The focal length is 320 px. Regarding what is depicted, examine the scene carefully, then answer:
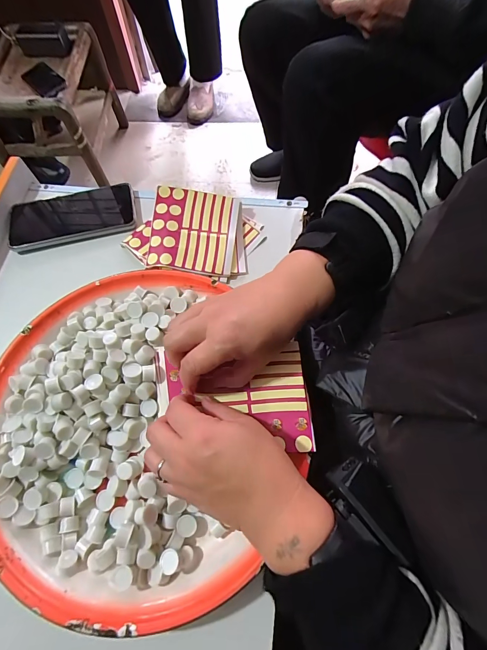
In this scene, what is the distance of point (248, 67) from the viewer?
0.669 metres

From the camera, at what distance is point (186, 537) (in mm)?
278

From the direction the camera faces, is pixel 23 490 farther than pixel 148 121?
No

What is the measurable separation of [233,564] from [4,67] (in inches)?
47.31

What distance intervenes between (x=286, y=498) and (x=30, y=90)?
1.116 metres

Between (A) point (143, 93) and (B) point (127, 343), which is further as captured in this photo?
(A) point (143, 93)

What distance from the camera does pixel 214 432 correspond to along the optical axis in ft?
0.756

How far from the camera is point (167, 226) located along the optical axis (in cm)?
38.4

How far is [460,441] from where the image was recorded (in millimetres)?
152

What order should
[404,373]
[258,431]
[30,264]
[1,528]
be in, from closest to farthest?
[404,373]
[258,431]
[1,528]
[30,264]

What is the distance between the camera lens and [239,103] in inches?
49.60

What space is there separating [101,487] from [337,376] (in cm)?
23.9

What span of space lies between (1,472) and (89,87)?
4.866 ft

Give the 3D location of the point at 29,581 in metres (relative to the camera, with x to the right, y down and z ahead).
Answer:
(-0.173, 0.208, 0.252)

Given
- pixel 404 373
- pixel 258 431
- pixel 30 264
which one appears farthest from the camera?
pixel 30 264

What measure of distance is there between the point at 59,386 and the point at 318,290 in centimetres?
25.2

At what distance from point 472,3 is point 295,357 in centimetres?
61.6

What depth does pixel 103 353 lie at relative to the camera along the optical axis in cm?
31.1

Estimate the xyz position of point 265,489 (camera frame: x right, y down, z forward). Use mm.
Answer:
(14, 109, 213)

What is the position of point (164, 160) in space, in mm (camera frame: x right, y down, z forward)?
(-278, -573, 1123)

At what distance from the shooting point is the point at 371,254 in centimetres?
28.1

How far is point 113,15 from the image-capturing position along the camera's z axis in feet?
3.191

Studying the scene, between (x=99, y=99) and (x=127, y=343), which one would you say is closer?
(x=127, y=343)
